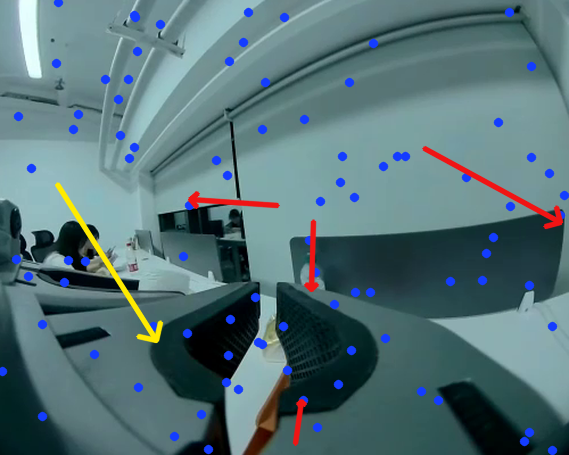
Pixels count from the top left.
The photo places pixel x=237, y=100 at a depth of 89.4 cm.
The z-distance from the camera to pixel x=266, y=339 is 39.9 cm.
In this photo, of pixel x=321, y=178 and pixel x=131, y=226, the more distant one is pixel x=131, y=226.
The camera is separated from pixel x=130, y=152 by 166.4 cm.
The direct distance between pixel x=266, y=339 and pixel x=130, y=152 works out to 270.6 cm.
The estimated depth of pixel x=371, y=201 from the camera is 67.7 cm.
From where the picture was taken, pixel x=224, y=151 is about 110.2 cm away.
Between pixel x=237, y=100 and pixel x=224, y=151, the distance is 36.9 cm.
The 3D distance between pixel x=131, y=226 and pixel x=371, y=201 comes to 338.0 cm.
